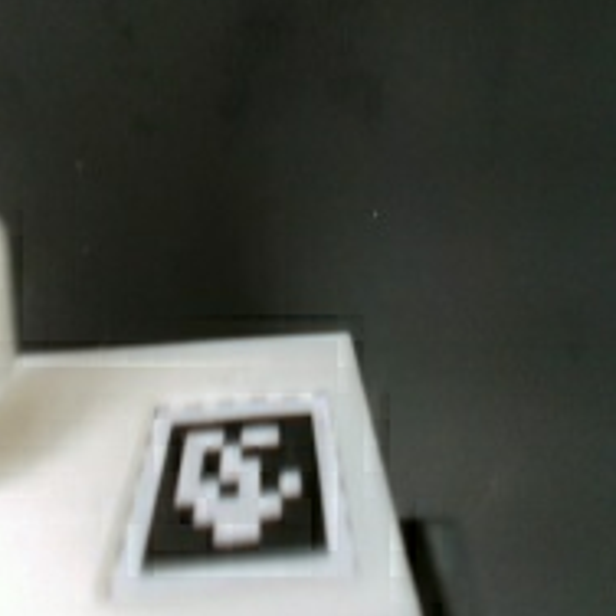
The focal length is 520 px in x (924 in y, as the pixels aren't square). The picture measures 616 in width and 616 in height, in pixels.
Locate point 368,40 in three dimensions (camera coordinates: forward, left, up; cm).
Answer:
(13.0, -1.5, 3.8)

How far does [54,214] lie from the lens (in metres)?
0.132

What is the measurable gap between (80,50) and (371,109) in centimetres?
7.3

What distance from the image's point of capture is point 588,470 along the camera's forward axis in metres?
0.159

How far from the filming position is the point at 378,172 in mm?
137

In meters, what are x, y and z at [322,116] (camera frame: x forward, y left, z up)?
(0.133, -0.004, 0.028)

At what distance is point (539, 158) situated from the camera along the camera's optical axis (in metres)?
0.140

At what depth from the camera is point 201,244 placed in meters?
0.136

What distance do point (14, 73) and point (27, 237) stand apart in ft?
0.077

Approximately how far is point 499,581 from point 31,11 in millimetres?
159

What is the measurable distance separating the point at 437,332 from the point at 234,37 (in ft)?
0.234

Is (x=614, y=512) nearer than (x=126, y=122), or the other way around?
(x=126, y=122)

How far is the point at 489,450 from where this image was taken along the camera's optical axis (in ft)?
0.509

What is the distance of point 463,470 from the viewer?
0.156 metres

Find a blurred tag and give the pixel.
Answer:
(237, 480)

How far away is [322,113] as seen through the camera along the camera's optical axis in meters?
0.133
